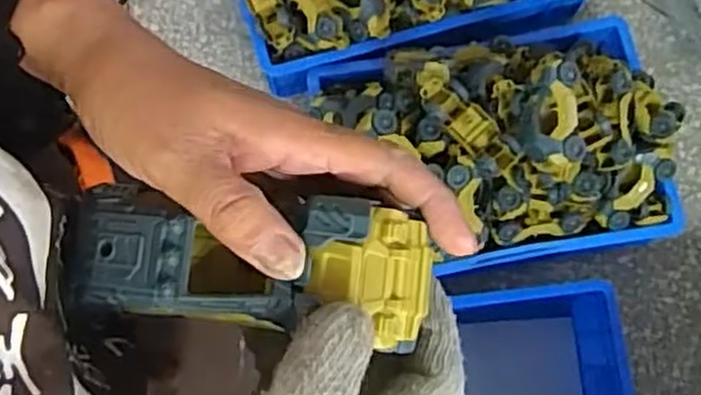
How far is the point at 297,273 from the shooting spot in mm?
279

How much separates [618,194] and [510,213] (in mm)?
201

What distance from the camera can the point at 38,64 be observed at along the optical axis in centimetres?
30.7

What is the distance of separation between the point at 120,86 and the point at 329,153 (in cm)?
8.2

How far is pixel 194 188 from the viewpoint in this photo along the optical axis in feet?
0.88

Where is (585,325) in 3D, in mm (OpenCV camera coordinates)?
(390, 212, 1238)

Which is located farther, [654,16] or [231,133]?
[654,16]

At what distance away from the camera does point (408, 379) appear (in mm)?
308

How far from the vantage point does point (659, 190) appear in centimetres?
122.9

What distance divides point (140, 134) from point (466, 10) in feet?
3.65

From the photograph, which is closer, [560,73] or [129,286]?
[129,286]

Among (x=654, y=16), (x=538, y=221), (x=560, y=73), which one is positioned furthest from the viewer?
(x=654, y=16)

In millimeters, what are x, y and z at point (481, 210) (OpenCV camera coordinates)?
(205, 21, 1169)

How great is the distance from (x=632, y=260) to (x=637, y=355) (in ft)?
0.56

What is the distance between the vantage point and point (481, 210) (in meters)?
1.17

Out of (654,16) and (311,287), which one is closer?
(311,287)

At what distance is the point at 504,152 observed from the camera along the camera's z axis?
1.10 m

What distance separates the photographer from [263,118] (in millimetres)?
286

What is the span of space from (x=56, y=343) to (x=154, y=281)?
42 mm

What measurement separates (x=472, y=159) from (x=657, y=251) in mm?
460

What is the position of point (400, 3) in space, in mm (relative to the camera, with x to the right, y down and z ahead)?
(87, -339, 1298)

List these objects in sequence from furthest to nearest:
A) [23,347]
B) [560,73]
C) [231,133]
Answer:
[560,73] > [231,133] > [23,347]

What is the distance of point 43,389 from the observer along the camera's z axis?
0.25 m
